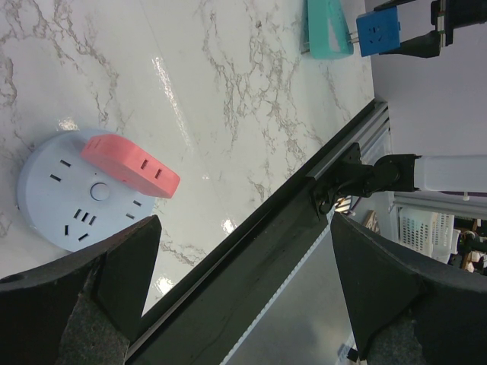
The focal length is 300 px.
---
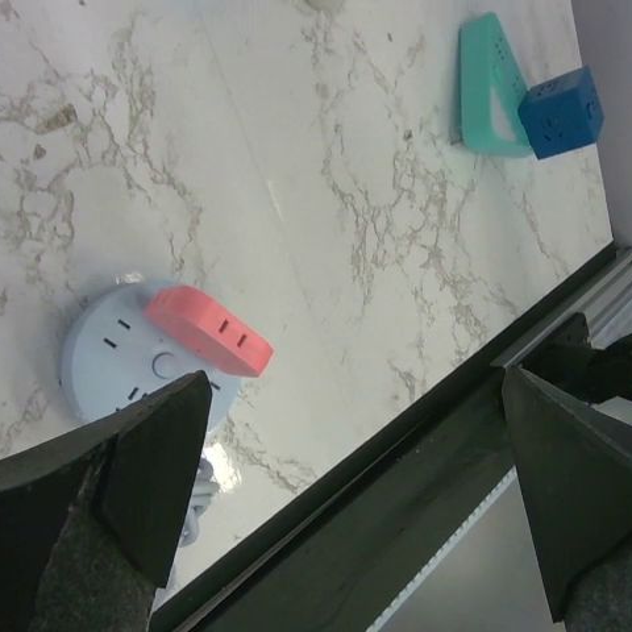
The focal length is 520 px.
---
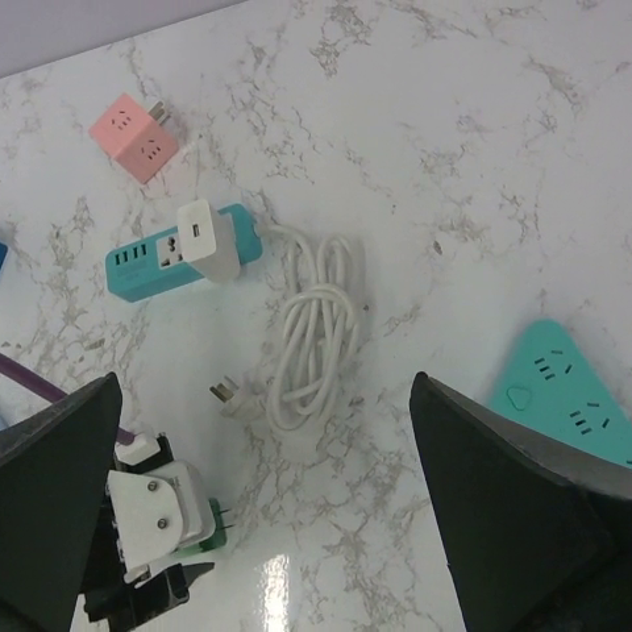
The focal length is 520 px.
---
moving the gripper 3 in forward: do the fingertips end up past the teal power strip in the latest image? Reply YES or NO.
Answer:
NO
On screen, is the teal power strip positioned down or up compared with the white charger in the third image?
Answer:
Down
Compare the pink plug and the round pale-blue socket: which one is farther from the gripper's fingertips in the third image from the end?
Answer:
The round pale-blue socket
